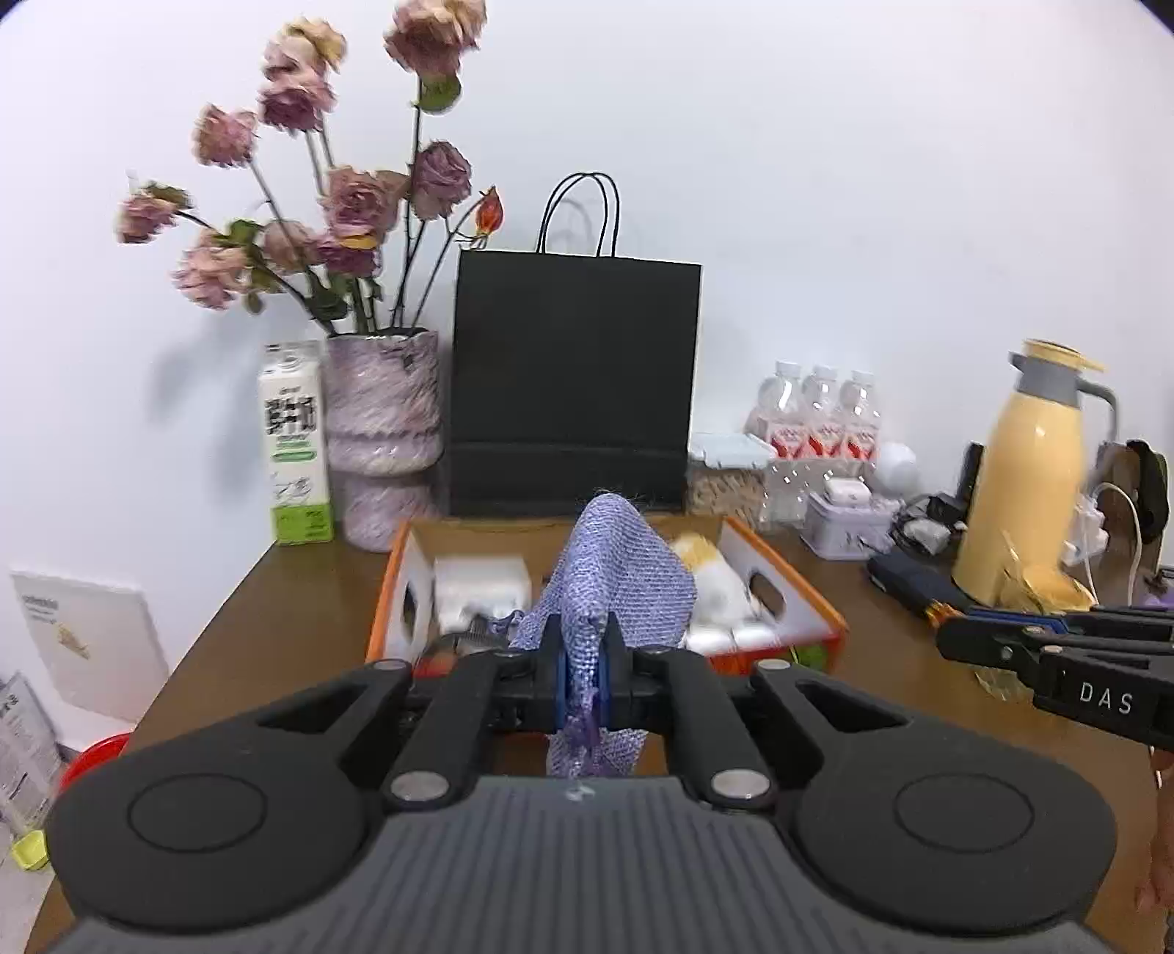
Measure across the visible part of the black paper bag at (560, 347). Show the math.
Real size ≈ 24.7 cm
Opposite edges: (452, 340), (696, 356)
Size in pixels = √((696 − 452)² + (356 − 340)²) = 245 px
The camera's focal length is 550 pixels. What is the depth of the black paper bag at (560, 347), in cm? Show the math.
Distance from the camera = focal length × real size / size in pixels = 550 × 24.7 / 245 = 55.4 cm
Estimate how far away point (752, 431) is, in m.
0.688
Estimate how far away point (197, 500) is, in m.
0.648
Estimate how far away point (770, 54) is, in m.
0.523
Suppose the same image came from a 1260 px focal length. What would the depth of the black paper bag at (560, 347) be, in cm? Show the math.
Distance from the camera = focal length × real size / size in pixels = 1260 × 24.7 / 245 = 127.0 cm
